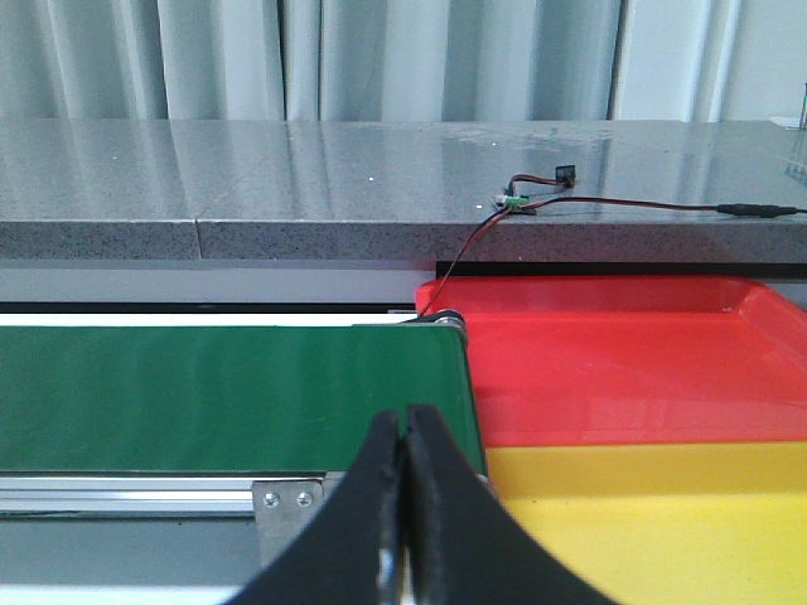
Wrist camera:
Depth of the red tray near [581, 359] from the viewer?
51.4 centimeters
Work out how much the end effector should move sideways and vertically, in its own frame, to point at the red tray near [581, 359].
14.5 centimeters right, then 16.5 centimeters down
